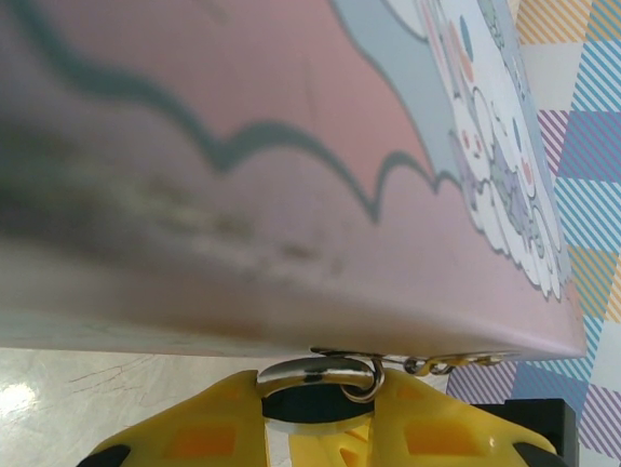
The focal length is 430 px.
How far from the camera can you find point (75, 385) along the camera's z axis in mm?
136

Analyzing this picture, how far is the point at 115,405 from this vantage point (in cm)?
14.9

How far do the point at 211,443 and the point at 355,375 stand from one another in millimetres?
27

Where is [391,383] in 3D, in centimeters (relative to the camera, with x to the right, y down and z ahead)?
(1.6, 2.9, 8.2)

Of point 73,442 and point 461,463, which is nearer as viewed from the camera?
point 461,463

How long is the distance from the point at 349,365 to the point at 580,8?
26.31 inches

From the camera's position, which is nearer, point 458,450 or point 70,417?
point 458,450

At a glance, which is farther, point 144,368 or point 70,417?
point 144,368

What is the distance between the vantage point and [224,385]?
0.271ft

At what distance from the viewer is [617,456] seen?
1.756ft

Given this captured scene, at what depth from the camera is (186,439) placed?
67 millimetres

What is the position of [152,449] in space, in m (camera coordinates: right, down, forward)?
(-0.023, 0.032, 0.062)

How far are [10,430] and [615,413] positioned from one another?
65.9cm

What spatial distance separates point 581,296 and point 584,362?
0.088m

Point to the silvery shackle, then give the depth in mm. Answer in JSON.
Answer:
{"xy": [338, 375], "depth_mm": 77}

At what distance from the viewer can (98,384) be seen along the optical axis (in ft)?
0.467

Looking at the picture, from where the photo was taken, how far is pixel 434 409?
2.85 inches

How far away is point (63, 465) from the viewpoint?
0.137m
